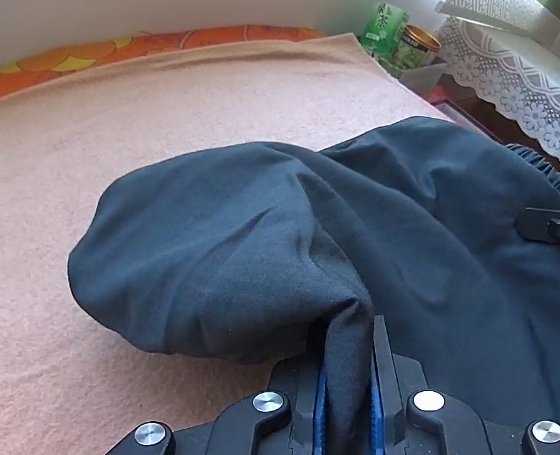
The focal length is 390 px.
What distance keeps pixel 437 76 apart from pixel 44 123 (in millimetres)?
652

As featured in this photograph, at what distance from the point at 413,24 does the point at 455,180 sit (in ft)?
2.169

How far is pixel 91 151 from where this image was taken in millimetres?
237

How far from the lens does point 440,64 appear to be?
0.618 meters

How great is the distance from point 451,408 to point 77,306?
0.165 metres

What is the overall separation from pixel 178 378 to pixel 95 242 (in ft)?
0.225

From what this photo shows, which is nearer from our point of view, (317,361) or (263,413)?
(263,413)

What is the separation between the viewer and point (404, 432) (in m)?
0.069

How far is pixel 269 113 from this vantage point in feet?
1.056

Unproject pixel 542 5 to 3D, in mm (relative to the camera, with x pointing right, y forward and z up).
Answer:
(931, 1013, 846)

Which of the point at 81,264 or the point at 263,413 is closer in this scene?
the point at 263,413

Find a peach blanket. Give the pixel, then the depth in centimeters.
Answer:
(42, 250), 17.9 centimeters

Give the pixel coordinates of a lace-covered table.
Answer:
(556,112)

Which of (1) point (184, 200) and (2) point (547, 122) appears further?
(2) point (547, 122)

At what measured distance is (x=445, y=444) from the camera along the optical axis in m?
0.059

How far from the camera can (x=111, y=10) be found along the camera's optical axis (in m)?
0.337

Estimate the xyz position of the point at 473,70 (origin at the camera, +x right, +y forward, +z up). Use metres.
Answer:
(0.449, 0.784, 0.381)

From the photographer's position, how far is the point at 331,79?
413 millimetres

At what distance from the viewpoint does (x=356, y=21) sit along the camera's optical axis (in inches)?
23.47
